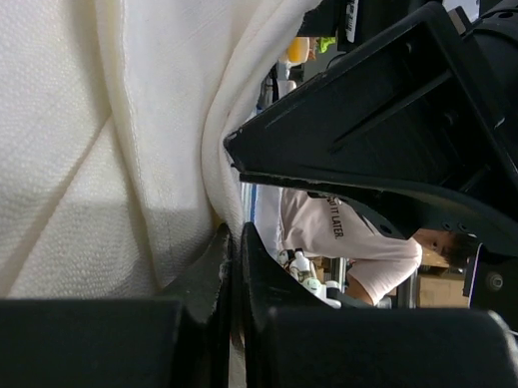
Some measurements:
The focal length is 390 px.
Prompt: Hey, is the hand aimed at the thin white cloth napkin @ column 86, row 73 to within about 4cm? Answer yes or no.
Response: no

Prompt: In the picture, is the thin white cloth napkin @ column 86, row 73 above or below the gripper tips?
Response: above

